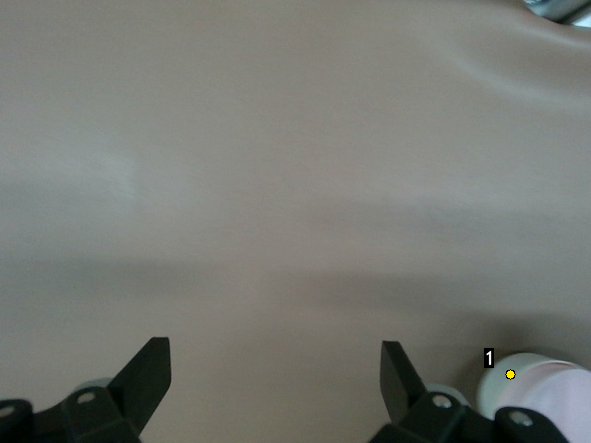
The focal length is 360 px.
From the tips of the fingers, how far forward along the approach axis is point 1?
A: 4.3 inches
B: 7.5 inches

B

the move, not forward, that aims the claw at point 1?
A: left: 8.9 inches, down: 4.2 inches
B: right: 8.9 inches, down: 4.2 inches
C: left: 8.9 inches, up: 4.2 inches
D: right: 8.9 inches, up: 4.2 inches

B

